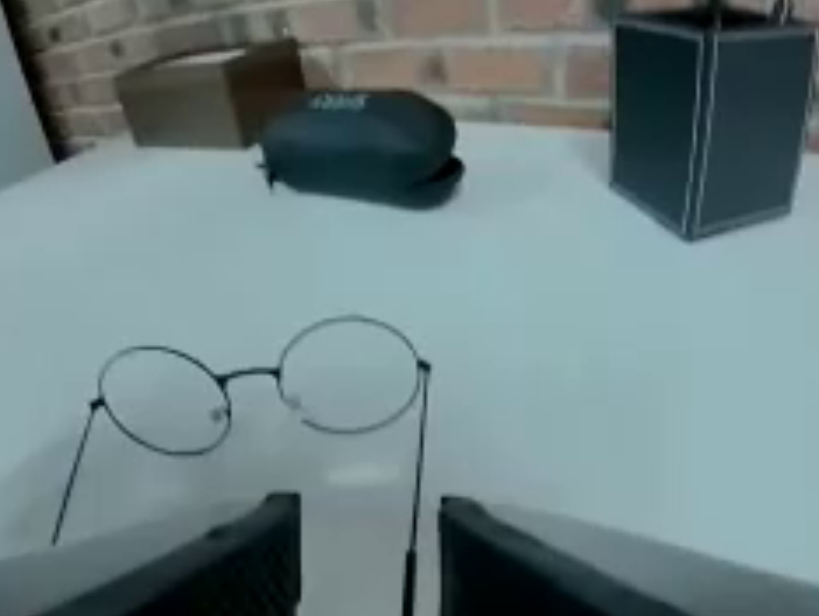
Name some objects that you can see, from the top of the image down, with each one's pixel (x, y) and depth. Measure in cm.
brown wooden box: [204, 96], 53.6 cm
black pen holder: [712, 103], 23.6 cm
round eyeglasses: [341, 372], 23.5 cm

